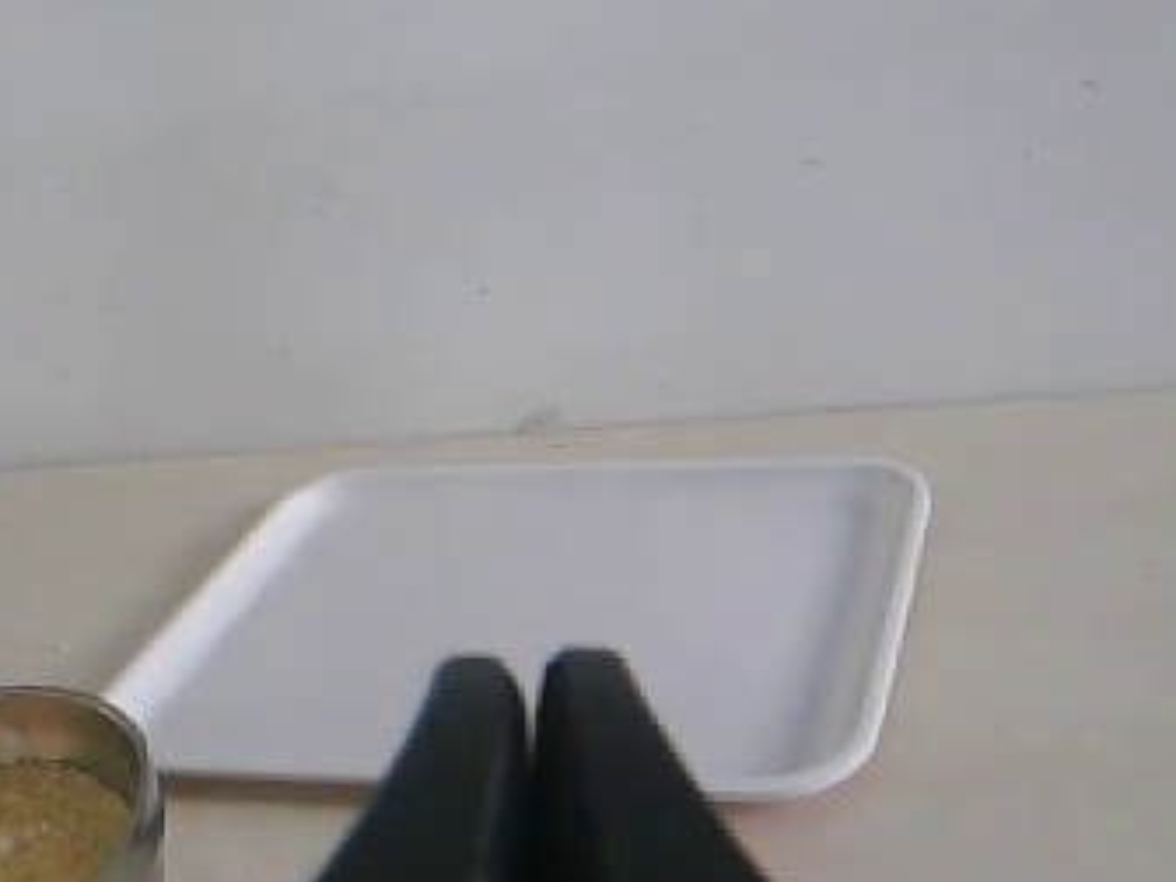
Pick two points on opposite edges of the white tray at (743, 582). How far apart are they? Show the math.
Physical size ≈ 25.8 cm
Edges: (151, 642), (900, 627)
Size in pixels = √((900 - 151)² + (642 - 627)²) = 749 px
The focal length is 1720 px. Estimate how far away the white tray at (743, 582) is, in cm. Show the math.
Distance from the camera = focal length · physical size / size in pixels = 1720 · 25.8 / 749 = 59.2 cm
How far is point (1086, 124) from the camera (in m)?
0.63
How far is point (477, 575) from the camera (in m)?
0.62
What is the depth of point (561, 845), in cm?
9.2
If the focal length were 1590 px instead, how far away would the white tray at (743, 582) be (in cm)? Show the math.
Distance from the camera = focal length · physical size / size in pixels = 1590 · 25.8 / 749 = 54.8 cm
